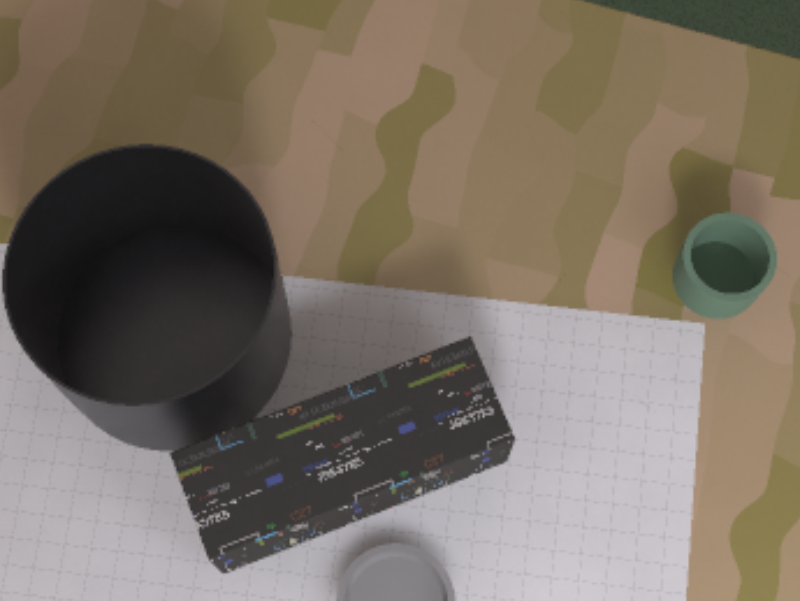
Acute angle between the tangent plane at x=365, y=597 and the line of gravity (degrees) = 89
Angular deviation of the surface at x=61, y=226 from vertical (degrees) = 0
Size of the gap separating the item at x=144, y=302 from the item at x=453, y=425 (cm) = 1.1
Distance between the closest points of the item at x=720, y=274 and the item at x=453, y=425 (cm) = 13.2
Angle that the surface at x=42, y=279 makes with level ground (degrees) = 90
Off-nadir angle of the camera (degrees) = 18
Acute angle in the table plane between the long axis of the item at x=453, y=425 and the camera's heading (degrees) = 68
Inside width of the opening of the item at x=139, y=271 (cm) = 13.8
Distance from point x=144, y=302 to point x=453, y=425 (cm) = 20.9
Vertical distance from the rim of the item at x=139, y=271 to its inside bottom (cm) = 11.4
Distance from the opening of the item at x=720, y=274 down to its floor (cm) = 3.5
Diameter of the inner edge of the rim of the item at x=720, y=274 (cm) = 4.5
